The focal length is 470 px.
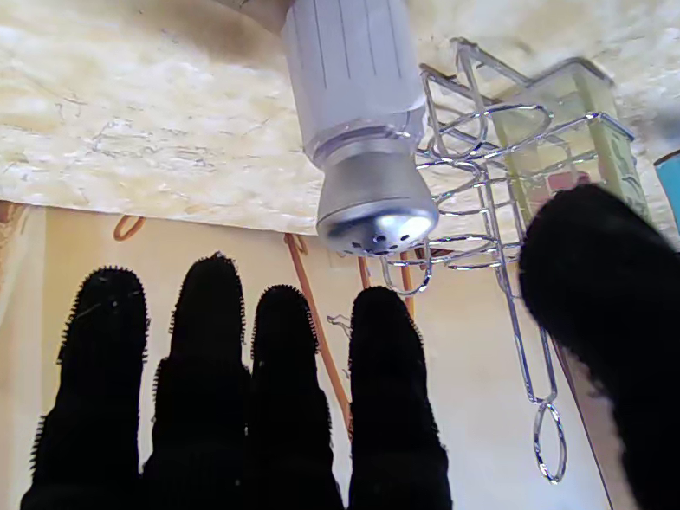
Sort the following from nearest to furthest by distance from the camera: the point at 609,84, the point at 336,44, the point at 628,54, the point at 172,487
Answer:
the point at 172,487, the point at 336,44, the point at 628,54, the point at 609,84

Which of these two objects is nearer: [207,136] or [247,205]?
[207,136]

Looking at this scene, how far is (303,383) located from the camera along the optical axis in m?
0.11

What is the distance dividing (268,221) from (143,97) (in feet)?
0.67

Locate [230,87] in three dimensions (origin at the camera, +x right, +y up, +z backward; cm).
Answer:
(-5.0, 7.6, -21.3)

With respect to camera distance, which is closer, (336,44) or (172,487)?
(172,487)

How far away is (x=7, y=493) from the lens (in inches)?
9.37

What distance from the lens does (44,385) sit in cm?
26.9

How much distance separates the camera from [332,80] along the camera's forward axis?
14.5cm

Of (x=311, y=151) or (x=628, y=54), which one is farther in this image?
(x=628, y=54)

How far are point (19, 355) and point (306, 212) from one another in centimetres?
23.0

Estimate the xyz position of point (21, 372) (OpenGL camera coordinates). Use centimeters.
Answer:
(-18.7, -6.9, -26.3)

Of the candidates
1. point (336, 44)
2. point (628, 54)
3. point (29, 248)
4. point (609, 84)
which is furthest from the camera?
point (29, 248)

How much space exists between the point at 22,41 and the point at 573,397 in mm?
718

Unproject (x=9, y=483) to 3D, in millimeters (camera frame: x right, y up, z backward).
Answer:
(-179, -124, -240)

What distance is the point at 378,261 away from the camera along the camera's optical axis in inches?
20.86

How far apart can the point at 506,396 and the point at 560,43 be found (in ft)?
1.55

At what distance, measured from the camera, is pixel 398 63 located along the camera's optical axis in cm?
14.8

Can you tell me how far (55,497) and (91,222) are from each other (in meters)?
0.28

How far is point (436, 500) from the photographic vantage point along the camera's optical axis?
0.10m

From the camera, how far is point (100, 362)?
0.328ft

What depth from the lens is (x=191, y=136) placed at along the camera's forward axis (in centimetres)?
25.0

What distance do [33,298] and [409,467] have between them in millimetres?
275
